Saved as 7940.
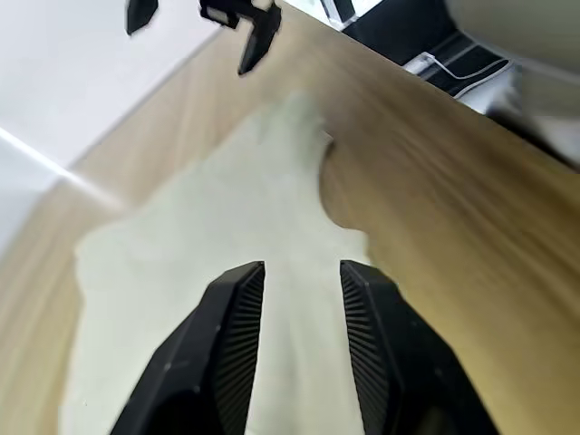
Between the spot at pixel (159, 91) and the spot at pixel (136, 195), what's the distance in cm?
45.5 cm.
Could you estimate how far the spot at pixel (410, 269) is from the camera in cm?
15.6 cm.
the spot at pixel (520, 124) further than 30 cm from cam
No.
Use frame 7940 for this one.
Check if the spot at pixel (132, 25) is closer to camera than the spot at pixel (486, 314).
No.
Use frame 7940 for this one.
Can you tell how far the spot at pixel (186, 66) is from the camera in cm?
70.0 cm.
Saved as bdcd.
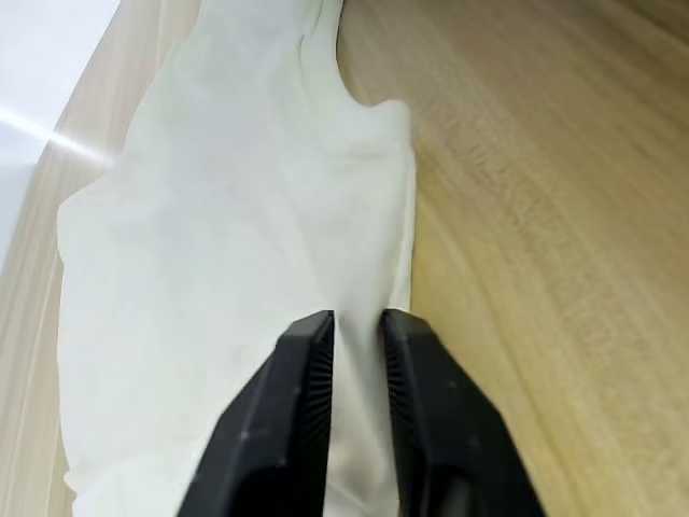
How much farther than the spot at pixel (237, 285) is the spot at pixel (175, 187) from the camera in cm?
4.9 cm.
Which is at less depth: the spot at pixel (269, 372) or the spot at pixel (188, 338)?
The spot at pixel (269, 372).
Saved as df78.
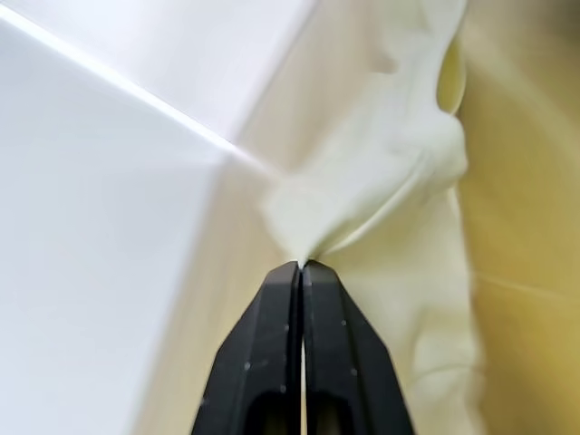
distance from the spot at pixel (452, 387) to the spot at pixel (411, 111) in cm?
17.9 cm.
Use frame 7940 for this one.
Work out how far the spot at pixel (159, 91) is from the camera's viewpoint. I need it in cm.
71.9 cm.
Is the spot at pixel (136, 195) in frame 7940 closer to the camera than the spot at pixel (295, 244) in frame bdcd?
No.
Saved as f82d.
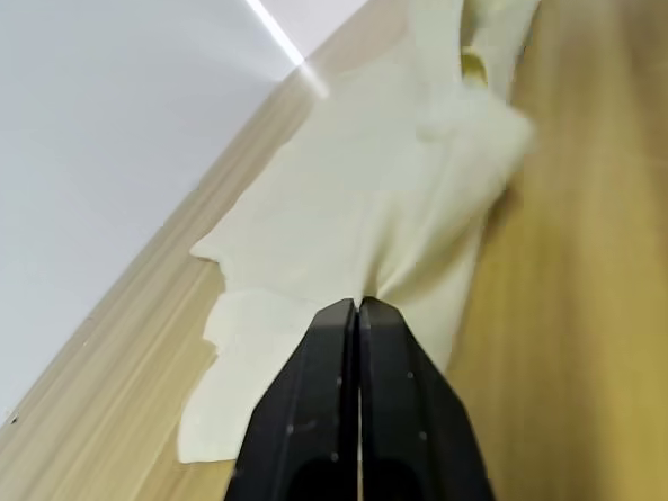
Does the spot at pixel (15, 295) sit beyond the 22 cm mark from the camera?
Yes.
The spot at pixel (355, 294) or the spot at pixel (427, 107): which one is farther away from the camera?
The spot at pixel (427, 107).
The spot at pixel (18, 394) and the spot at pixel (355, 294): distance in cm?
61.8 cm.
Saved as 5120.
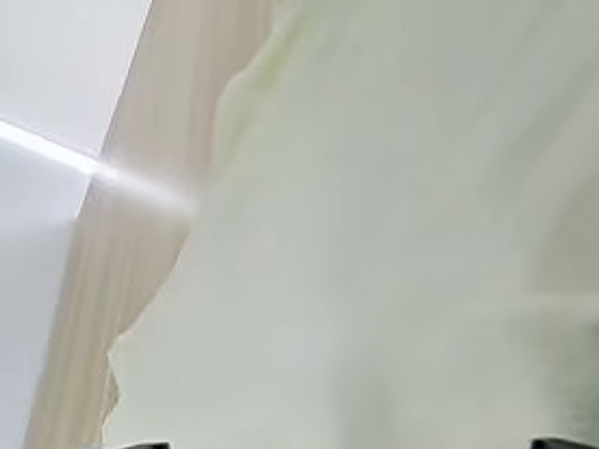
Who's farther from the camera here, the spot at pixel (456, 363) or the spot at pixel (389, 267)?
The spot at pixel (389, 267).
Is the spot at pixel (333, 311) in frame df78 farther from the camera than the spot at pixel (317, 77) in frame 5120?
No.
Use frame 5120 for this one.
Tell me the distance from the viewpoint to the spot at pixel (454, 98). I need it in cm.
16.8 cm.
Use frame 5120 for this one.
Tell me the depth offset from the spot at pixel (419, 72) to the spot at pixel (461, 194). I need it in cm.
-3.3 cm.
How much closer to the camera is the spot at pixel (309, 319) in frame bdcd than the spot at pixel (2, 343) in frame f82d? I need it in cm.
39.8 cm.
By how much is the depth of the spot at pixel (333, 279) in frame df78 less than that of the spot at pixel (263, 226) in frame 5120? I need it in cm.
17.8 cm.
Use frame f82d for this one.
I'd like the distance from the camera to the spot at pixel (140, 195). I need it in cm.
65.0 cm.
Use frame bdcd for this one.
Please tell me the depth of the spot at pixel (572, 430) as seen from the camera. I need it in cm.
7.9 cm.
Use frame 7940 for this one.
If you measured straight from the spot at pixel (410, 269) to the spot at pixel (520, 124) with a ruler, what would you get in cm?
11.1 cm.
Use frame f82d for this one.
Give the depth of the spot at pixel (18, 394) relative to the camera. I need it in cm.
48.9 cm.
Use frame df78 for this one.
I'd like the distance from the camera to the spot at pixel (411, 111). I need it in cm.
20.2 cm.
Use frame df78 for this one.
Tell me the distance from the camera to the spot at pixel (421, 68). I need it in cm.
20.8 cm.
